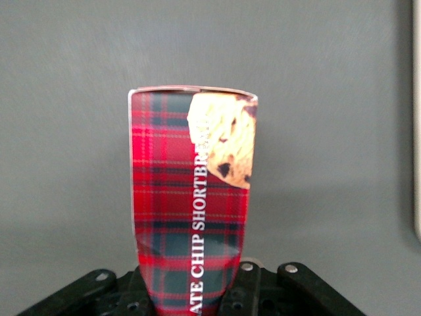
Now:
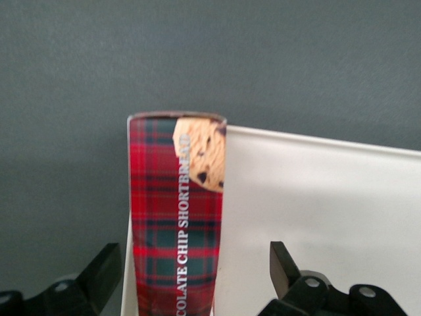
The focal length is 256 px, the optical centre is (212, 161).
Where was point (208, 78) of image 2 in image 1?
out of view
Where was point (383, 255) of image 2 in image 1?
out of view
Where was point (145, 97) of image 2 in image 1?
out of view
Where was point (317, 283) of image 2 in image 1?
on the gripper
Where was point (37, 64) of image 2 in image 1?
out of view
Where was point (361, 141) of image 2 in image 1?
out of view
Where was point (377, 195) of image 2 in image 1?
out of view
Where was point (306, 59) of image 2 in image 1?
out of view
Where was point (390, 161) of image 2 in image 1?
out of view
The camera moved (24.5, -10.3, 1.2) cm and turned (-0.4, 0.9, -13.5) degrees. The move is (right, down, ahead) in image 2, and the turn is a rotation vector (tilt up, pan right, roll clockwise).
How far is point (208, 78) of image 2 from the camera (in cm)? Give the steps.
Same point in image 1: out of view, so can't triangulate
Depth by eye ≈ 19.5 cm
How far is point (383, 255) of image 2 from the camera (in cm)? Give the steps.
Same point in image 1: out of view, so can't triangulate
Depth by eye ≈ 22.1 cm
